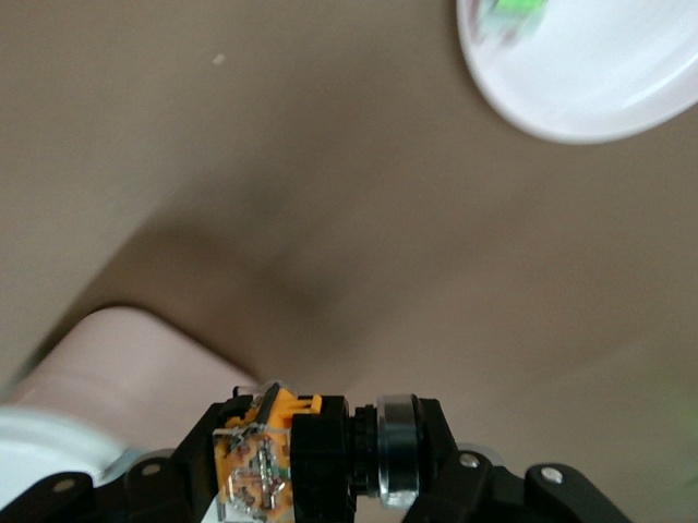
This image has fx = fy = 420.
Kindly provide the distance between the orange switch at pixel (287, 455) and the pink plate at pixel (589, 75). Answer in mm. No need to be exact. Leave out the unit. -> 287
Report the depth value at the orange switch at pixel (287, 455). Answer in mm. No need to be exact. Leave out the unit. -> 127
Is the gap between the camera and the pink plate at pixel (589, 75) smaller than 200 millimetres? -> No
Give the depth of the surface at (91, 438) relative to the camera. Answer in mm. No need to be exact. Leave out the unit. -> 252
